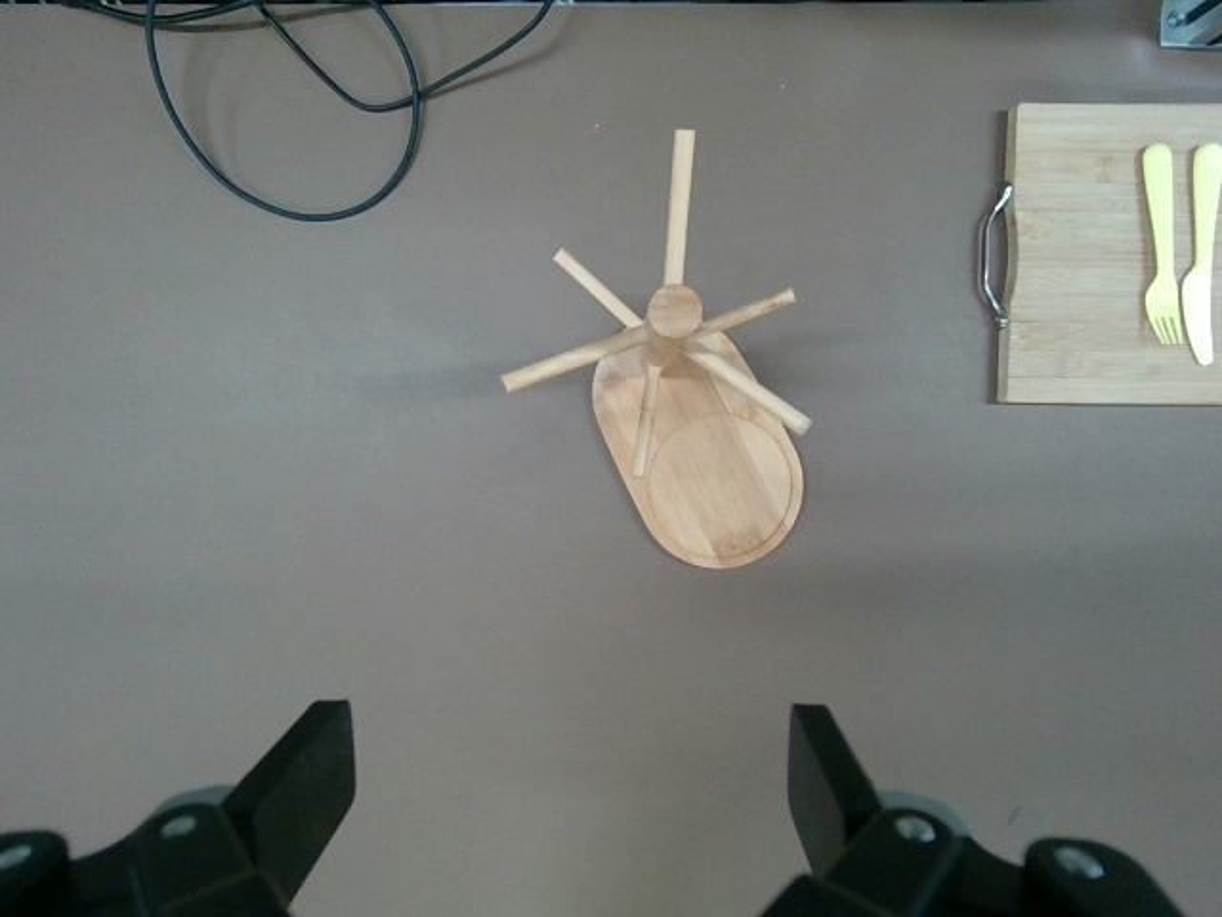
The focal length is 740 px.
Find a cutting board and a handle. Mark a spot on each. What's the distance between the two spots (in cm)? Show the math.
Cutting board: pixel (1079, 344), depth ≈ 59.8 cm
Handle: pixel (1156, 157), depth ≈ 58.3 cm
Gap in the image plane ≈ 15.5 cm
Depth gap = 59.8 − 58.3 = 1.5 cm
Total distance = √(gap in the image plane² + depth gap²) = √(15.5² + 1.5²) = 15.6 cm
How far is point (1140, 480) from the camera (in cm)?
62.1
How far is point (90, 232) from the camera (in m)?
0.613
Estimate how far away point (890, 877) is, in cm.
9.4
